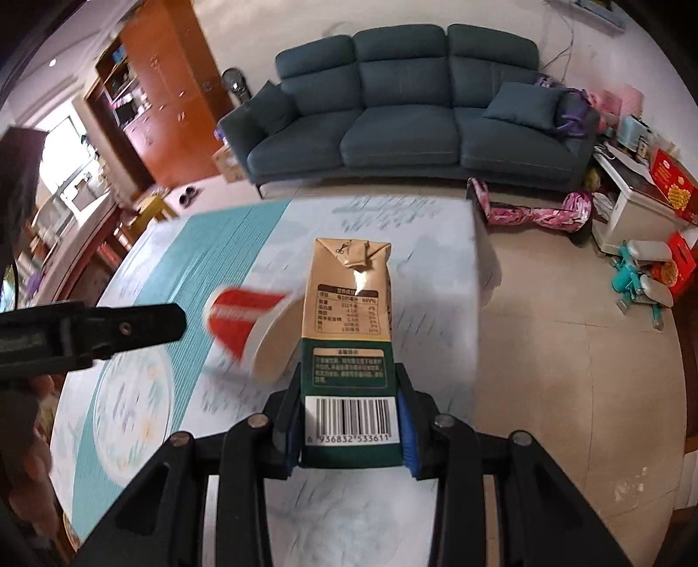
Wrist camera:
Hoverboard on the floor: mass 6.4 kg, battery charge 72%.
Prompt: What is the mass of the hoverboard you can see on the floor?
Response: 6.4 kg

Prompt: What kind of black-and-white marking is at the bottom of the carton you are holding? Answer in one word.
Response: Barcode

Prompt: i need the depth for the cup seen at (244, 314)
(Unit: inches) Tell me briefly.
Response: 7.6 inches or so.

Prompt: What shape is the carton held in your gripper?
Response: A rectangular box

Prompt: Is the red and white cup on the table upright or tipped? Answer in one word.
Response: Tipped

